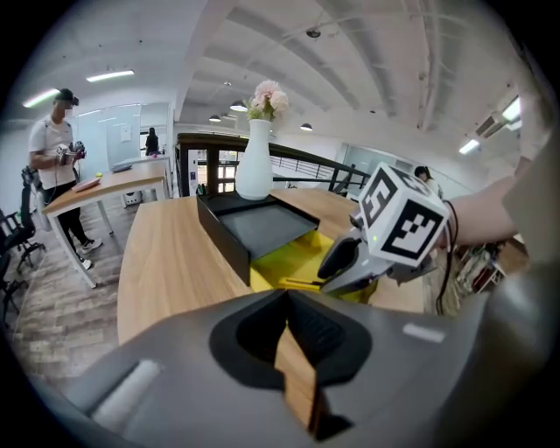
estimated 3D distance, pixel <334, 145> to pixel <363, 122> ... 163 centimetres
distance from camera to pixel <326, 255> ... 22 centimetres
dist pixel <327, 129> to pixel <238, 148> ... 645 centimetres
